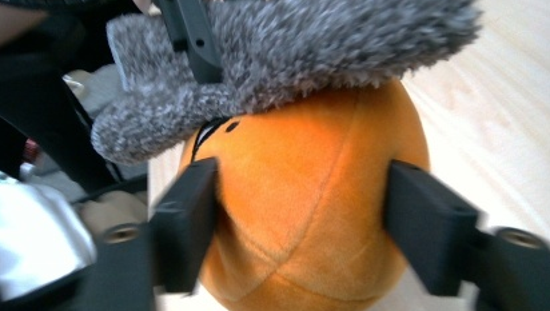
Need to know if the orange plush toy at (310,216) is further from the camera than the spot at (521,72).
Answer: No.
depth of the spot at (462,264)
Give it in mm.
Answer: Depth: 65 millimetres.
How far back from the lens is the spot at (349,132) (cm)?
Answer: 9.4 centimetres or so.
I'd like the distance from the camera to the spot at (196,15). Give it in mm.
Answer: It's about 99 millimetres away.
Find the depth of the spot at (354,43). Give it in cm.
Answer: Looks like 7.9 centimetres.
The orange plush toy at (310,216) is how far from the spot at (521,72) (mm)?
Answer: Roughly 242 millimetres.
